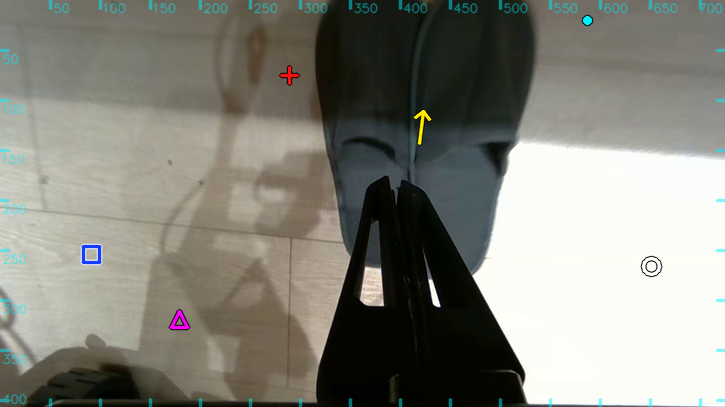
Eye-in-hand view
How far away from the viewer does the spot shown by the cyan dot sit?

322 mm.

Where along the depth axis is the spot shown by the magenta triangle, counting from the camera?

440 mm or so.

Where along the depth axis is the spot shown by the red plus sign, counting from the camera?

The depth is 358 mm.

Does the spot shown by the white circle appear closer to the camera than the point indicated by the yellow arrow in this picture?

no

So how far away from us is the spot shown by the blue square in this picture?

I'd estimate 429 mm.

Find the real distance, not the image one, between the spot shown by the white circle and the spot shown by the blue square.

The distance is about 606 mm.

